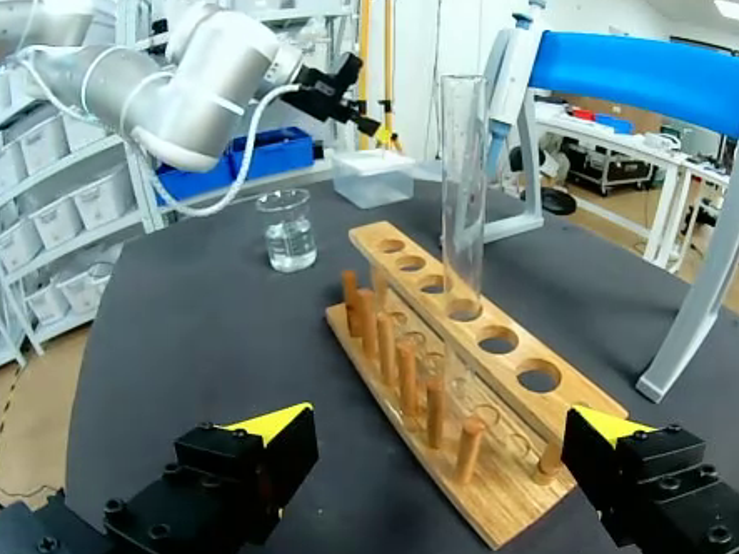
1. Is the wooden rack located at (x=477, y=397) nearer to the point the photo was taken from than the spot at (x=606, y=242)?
Yes
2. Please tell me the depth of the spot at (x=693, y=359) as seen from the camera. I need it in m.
Approx. 0.214 m
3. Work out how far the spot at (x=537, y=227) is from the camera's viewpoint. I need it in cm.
Approx. 45.7 cm
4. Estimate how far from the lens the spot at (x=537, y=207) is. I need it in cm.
Approx. 44.8 cm
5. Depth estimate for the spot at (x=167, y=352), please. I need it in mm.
Approx. 313 mm
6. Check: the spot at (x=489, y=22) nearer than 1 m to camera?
No
